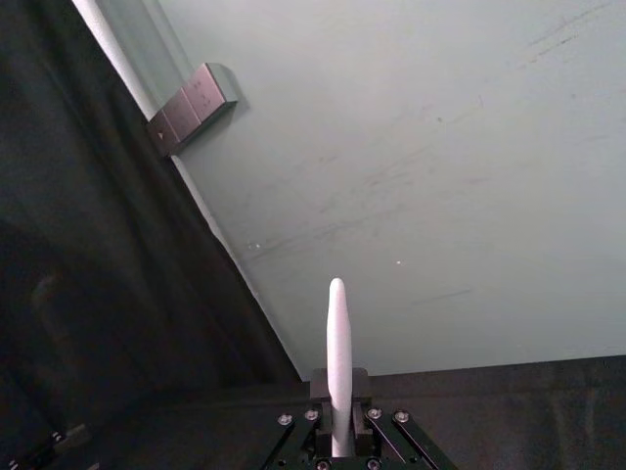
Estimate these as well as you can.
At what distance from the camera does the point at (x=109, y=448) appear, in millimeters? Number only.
674
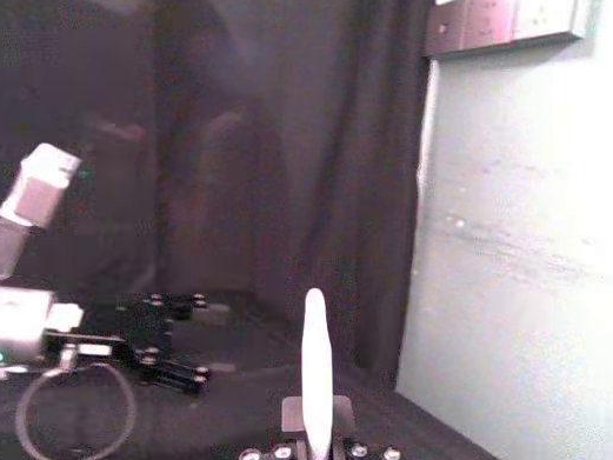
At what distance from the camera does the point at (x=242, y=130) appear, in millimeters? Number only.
837
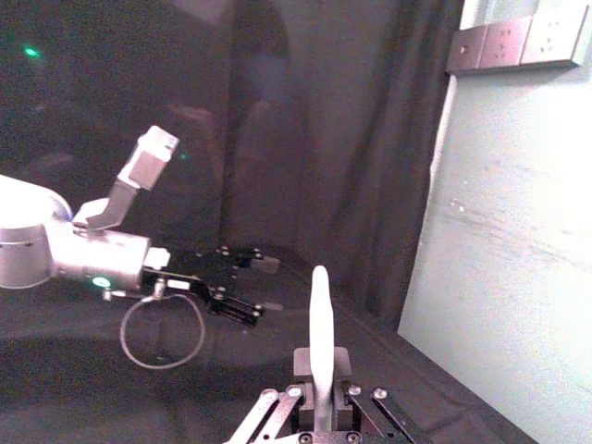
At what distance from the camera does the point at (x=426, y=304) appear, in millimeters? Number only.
895
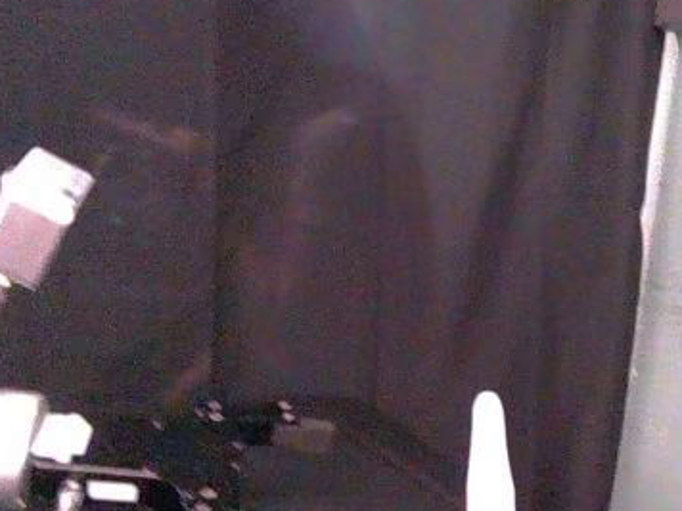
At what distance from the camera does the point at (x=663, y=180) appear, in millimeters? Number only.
862
